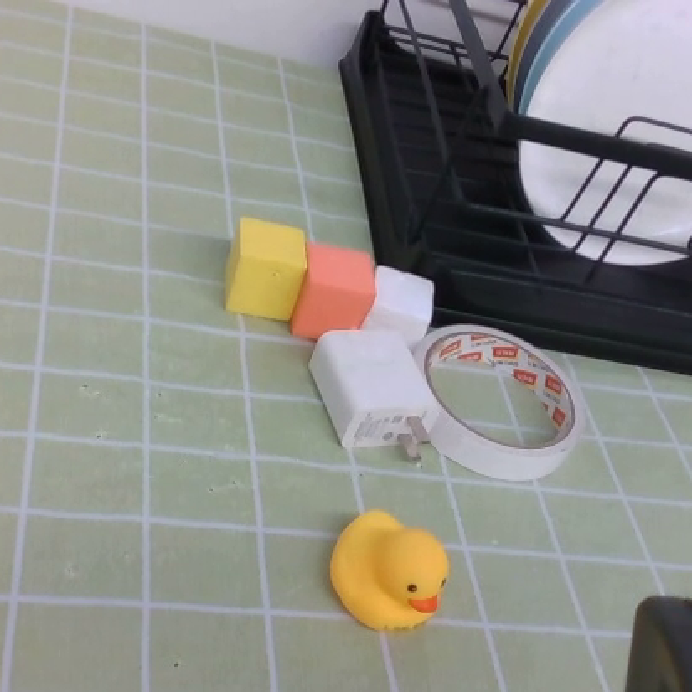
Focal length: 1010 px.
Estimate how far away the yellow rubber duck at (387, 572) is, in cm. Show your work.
Actual span ≈ 4.3 cm
Edges: (363, 624), (409, 527)
Span in pixels = sqrt((409 - 363)^2 + (624 - 527)^2) = 107 px
Distance = focal length * actual span / span in pixels = 1010 * 4.3 / 107 = 40.6 cm
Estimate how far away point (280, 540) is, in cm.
42.7
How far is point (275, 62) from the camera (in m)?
0.72
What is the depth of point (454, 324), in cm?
56.0
